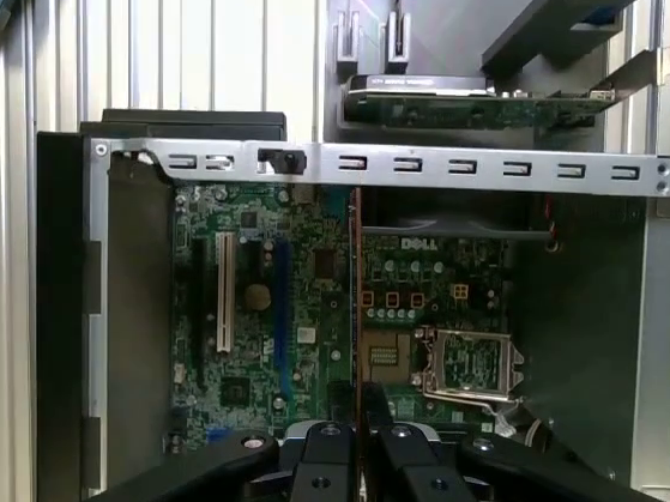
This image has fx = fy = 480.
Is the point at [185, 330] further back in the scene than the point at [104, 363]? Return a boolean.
True

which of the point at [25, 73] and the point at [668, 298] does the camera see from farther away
The point at [25, 73]

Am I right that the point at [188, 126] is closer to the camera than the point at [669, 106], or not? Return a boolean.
True

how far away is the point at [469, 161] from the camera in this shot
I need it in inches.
Approx. 7.5 inches

